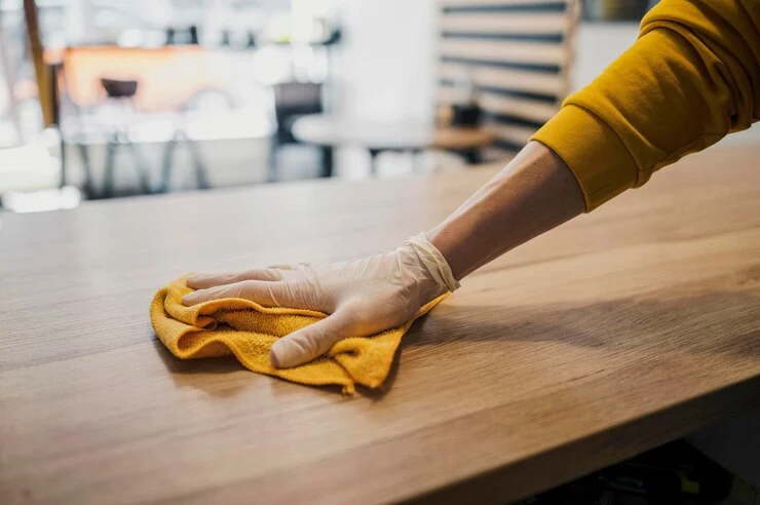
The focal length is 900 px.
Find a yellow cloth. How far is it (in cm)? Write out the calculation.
Location: (263, 333)
Edge pixels: (150, 316), (392, 361)
Apparent size = sqrt((392 - 150)**2 + (361 - 316)**2) = 246 px
True size ~ 18.5 cm
Depth = focal length * true size / apparent size = 900 * 18.5 / 246 = 67.7 cm
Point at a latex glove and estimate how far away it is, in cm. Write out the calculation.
Location: (338, 296)
Edge pixels: (184, 304), (455, 281)
Apparent size = sqrt((455 - 184)**2 + (304 - 281)**2) = 272 px
True size ~ 21.3 cm
Depth = focal length * true size / apparent size = 900 * 21.3 / 272 = 70.5 cm
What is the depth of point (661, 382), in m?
0.667
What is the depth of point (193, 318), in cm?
68.4
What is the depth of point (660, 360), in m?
0.684
